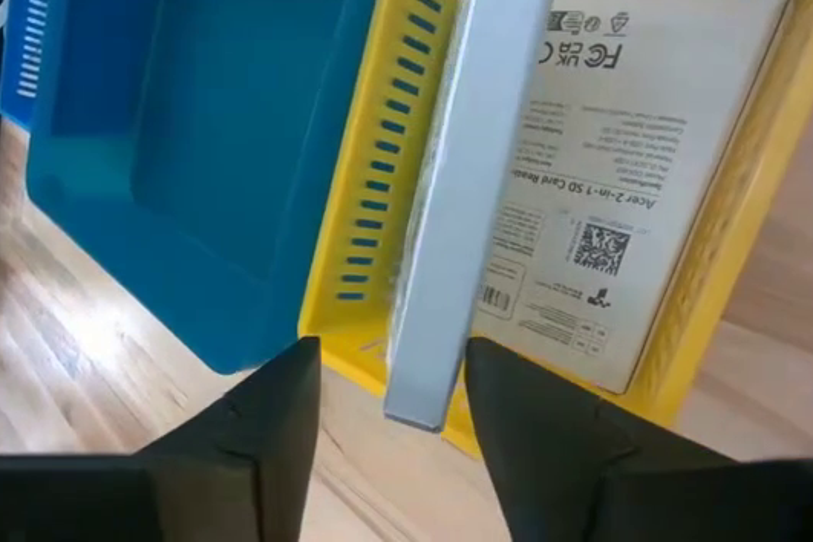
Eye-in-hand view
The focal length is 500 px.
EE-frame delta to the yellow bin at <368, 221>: Left 0.003 m, up 0.009 m, forward 0.077 m
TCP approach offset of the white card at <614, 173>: 0.039 m
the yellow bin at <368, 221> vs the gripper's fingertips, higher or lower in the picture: Higher
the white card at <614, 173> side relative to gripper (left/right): Right
